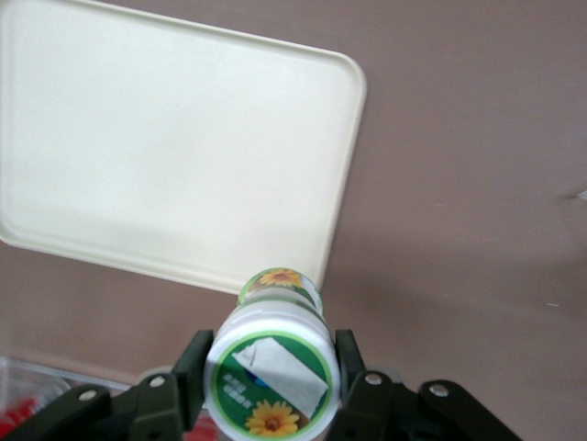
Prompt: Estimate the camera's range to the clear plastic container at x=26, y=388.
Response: 0.444 meters

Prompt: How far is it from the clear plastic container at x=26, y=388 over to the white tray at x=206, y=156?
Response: 0.380 meters

